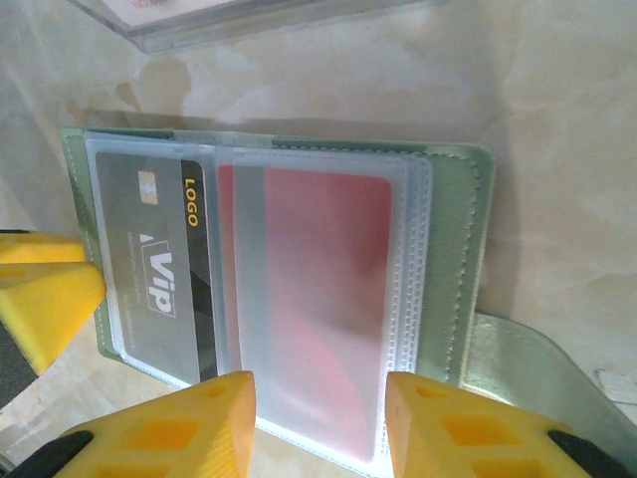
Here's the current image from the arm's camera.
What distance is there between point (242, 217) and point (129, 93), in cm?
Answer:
7.4 centimetres.
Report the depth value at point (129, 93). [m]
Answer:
0.144 metres.
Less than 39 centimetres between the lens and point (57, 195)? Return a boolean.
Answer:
True
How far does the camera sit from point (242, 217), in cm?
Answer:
11.5 centimetres.
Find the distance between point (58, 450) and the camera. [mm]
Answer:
58 millimetres.
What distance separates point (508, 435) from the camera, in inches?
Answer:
2.6 inches.
